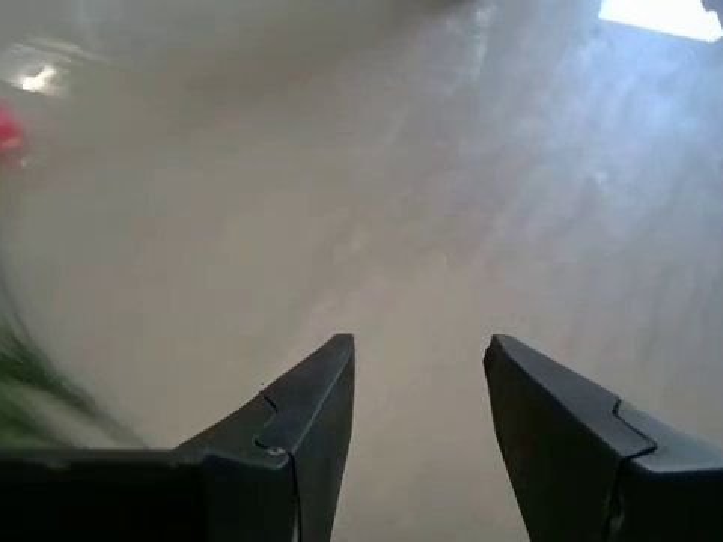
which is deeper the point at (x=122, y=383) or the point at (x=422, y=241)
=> It's the point at (x=422, y=241).
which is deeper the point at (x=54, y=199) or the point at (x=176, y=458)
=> It's the point at (x=54, y=199).
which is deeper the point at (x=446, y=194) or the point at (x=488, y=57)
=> It's the point at (x=488, y=57).
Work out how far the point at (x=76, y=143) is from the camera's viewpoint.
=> About 0.263 m.
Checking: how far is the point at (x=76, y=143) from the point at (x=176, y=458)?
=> Roughly 0.280 m in a straight line.
